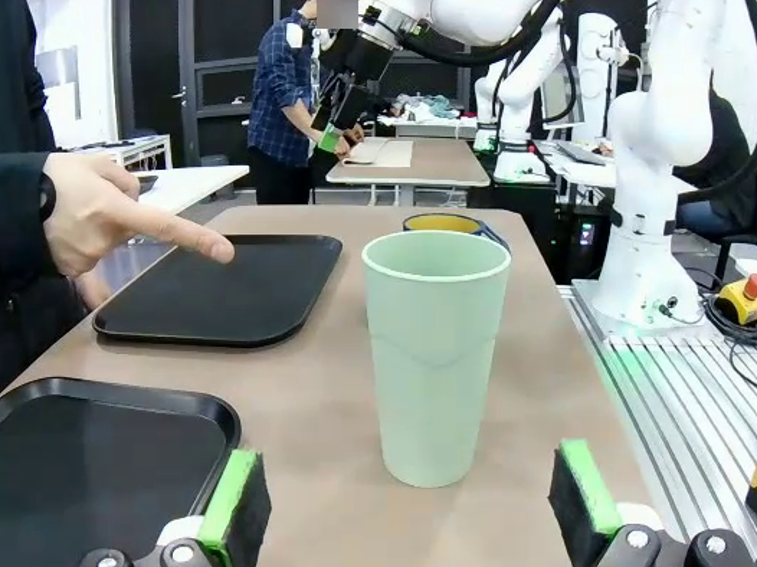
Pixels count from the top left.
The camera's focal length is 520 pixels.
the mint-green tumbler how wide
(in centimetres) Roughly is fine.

Close to 7 centimetres.

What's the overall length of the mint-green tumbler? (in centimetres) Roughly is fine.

close to 18 centimetres

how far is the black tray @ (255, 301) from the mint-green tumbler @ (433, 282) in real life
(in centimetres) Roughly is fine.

39 centimetres

